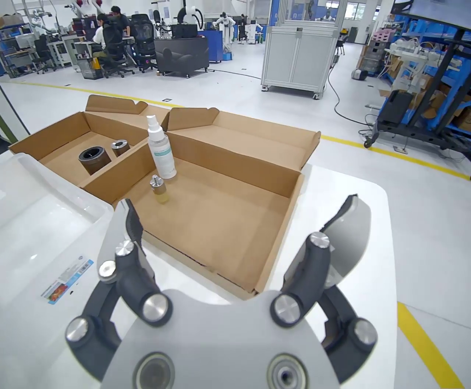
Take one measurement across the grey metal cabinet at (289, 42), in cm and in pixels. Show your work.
True size ~ 96.0 cm
Edges: (266, 39), (334, 49)
Apparent size = sqrt((334 - 266)**2 + (49 - 39)**2) = 69 px
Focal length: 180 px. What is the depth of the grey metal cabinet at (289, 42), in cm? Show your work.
Depth = focal length * true size / apparent size = 180 * 96.0 / 69 = 250.4 cm
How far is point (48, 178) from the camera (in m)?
0.294
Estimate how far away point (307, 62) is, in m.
2.443
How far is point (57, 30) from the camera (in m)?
3.773
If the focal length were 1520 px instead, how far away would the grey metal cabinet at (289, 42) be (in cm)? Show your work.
Depth = focal length * true size / apparent size = 1520 * 96.0 / 69 = 2114.8 cm
